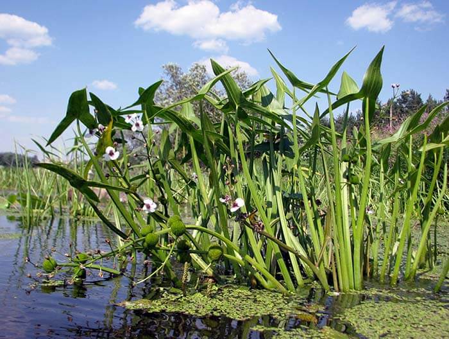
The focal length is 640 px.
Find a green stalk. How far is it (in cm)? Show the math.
Pixel: (362, 204)
Endpoints: (356, 289), (369, 99)
Apparent size = sqrt((369 - 356)^2 + (289 - 99)^2) = 190 px
Real size ≈ 43.2 cm
Distance = focal length * real size / apparent size = 640 * 43.2 / 190 = 145.5 cm
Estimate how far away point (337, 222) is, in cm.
145.1
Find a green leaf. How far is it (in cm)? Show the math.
Pixel: (366, 86)
Endpoints: (322, 117), (383, 47)
Apparent size = sqrt((383 - 322)^2 + (117 - 47)^2) = 93 px
Real size ≈ 20.5 cm
Distance = focal length * real size / apparent size = 640 * 20.5 / 93 = 141.1 cm
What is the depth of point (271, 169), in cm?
156.2
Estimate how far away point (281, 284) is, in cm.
148.7
